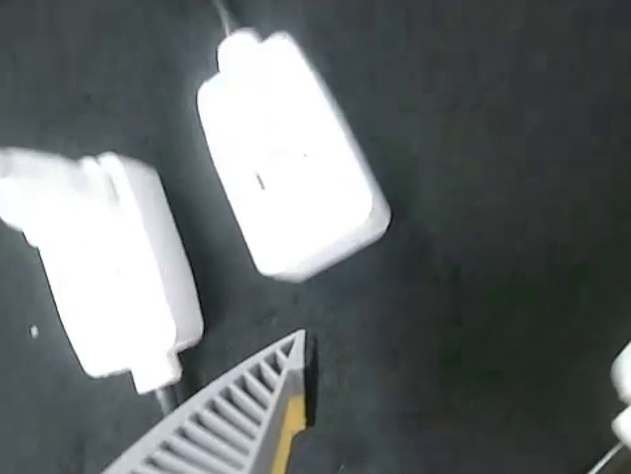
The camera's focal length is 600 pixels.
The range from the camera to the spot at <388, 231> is 0.154m.
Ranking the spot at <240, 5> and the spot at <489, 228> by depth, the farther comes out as the spot at <240, 5>.
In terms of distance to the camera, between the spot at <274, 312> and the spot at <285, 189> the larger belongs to the spot at <274, 312>.
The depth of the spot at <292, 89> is 0.142m.
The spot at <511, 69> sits 0.149m from the camera.
